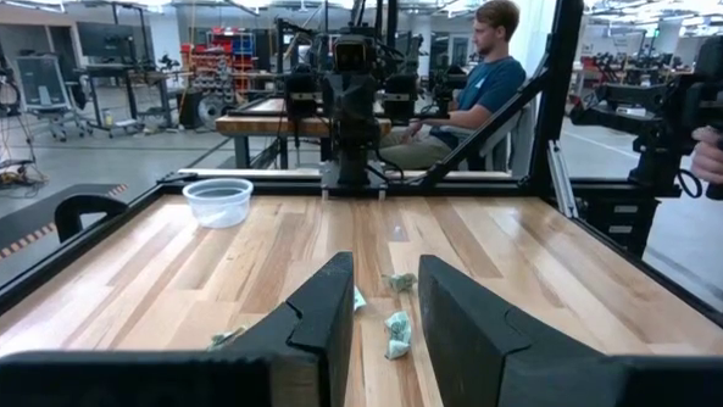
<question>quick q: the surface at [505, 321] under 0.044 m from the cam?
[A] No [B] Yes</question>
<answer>[A] No</answer>
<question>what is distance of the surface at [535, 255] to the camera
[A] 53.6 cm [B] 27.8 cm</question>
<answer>[A] 53.6 cm</answer>
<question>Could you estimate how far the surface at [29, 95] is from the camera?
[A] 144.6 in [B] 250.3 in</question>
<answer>[A] 144.6 in</answer>
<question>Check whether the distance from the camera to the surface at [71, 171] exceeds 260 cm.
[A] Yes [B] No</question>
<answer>[A] Yes</answer>
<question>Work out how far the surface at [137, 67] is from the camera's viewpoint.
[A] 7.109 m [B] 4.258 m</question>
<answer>[B] 4.258 m</answer>
